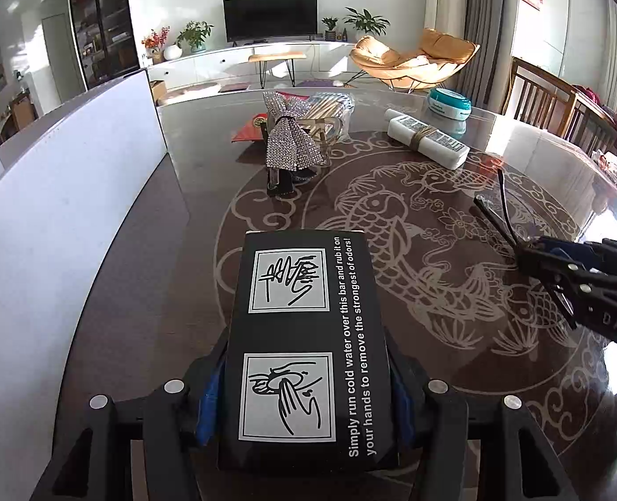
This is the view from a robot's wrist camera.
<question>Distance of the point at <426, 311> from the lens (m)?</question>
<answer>0.139 m</answer>
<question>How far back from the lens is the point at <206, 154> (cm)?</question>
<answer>25.4 cm</answer>
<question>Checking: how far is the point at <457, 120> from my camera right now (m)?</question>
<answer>0.350 m</answer>
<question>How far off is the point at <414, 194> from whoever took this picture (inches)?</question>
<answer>8.2 in</answer>
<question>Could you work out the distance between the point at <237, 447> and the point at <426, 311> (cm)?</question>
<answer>11.7 cm</answer>
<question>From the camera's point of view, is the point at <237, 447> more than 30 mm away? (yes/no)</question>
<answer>Yes</answer>
